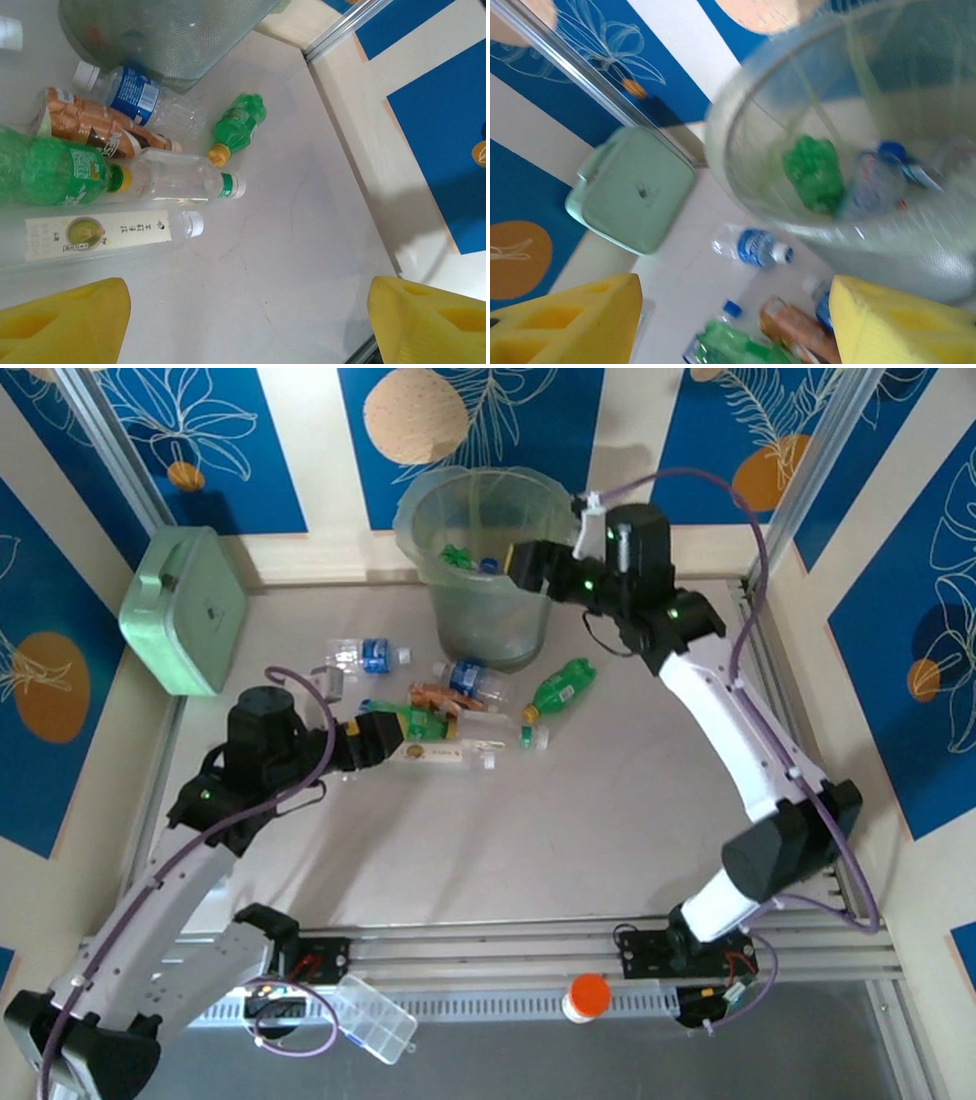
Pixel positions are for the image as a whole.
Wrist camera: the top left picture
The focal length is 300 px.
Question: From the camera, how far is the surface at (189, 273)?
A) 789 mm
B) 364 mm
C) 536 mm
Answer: B) 364 mm

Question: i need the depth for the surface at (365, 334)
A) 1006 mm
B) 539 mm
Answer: B) 539 mm

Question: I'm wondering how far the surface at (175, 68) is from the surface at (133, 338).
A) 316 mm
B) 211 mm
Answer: A) 316 mm

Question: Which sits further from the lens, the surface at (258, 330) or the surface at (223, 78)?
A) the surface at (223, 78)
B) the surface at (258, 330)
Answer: A) the surface at (223, 78)

